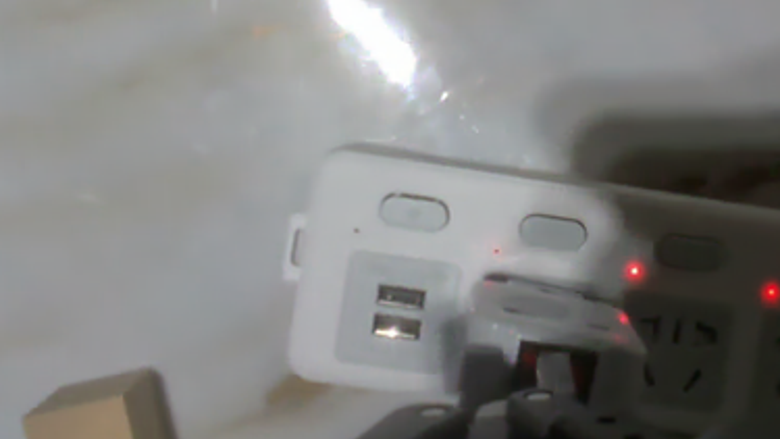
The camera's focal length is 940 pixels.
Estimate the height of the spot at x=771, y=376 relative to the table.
Around 3.2 centimeters

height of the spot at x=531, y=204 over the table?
Around 3.2 centimeters

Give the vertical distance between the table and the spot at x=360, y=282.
Around 3.1 centimeters

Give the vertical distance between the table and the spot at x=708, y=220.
Around 3.1 centimeters

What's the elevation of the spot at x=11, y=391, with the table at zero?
Around 0.0 centimeters

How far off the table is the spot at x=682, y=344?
Around 3.2 centimeters

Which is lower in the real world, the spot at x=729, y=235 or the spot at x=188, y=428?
The spot at x=188, y=428

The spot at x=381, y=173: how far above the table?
Around 3.1 centimeters

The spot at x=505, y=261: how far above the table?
Around 3.2 centimeters

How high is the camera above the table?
Around 30.8 centimeters

